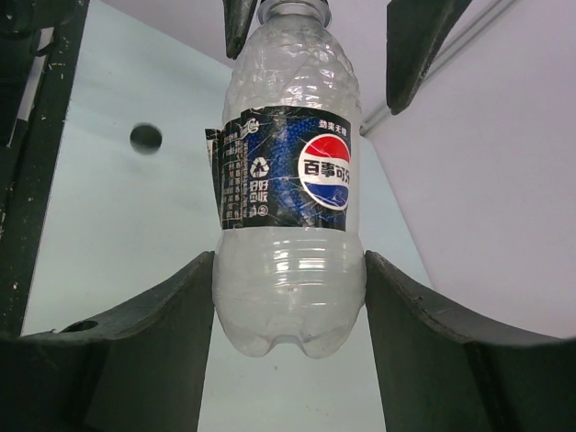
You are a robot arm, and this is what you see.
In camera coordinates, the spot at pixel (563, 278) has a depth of 58.2 centimetres.
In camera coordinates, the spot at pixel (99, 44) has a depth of 52.9 centimetres.
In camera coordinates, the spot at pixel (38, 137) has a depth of 38.9 centimetres.
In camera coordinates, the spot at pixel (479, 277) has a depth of 69.2 centimetres.
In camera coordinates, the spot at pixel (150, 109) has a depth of 51.9 centimetres.
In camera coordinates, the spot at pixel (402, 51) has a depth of 19.3 centimetres.
